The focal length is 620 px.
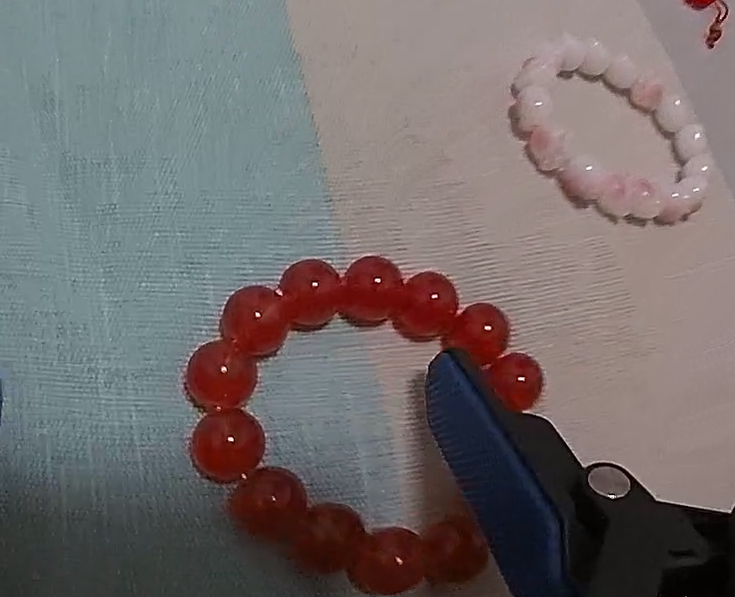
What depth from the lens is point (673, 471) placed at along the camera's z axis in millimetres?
143

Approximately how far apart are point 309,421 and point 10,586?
0.220 ft

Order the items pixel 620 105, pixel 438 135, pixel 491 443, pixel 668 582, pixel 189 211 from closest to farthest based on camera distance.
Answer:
pixel 668 582, pixel 491 443, pixel 189 211, pixel 438 135, pixel 620 105

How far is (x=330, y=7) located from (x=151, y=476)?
0.132 metres

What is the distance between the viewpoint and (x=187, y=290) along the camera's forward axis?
0.123 metres

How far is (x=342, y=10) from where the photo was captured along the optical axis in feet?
0.533

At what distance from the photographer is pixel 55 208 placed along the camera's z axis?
0.390 ft

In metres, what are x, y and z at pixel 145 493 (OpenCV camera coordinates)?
(-0.040, 0.038, 0.107)

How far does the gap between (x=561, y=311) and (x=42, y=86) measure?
0.139 m

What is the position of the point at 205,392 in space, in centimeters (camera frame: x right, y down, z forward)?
(-3.0, 1.8, 11.4)

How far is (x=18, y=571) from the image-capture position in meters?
0.094

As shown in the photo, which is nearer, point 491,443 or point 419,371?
point 491,443

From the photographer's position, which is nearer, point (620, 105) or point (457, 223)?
point (457, 223)

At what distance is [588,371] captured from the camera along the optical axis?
0.145 metres

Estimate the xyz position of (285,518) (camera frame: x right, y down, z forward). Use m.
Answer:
(-0.013, 0.041, 0.109)

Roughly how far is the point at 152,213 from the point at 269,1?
0.243 feet

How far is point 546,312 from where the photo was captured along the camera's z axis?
0.481 feet

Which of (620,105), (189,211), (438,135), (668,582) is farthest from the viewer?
(620,105)

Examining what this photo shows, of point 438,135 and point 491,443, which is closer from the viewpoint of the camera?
point 491,443

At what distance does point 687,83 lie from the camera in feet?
0.669

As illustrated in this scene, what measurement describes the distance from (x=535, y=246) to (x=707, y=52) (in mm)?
153

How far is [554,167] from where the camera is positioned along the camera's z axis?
0.159 meters

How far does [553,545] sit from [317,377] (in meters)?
0.064
